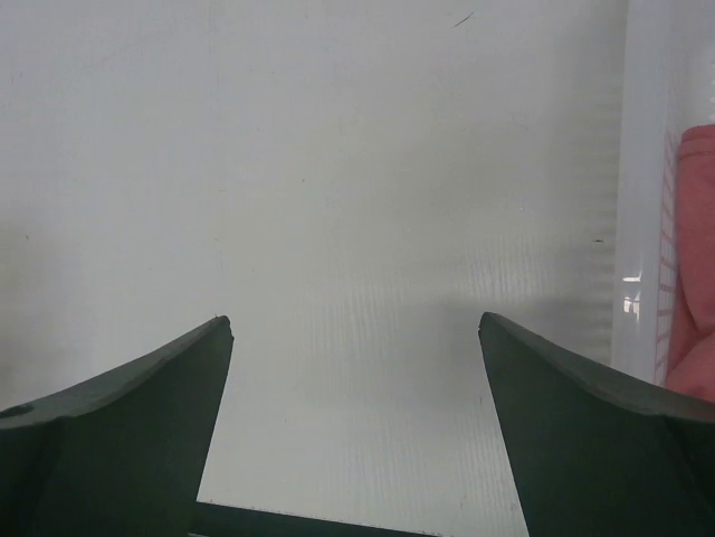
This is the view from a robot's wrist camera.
pixel (83, 208)/pixel (546, 252) farther from lens:
Pixel (83, 208).
pixel (49, 499)/pixel (445, 298) farther from lens:
Pixel (445, 298).
pixel (249, 293) distance from lens:
0.362 m.
distance from camera to pixel (303, 284):
0.339 m.
distance camera to pixel (247, 483):
0.348 m.
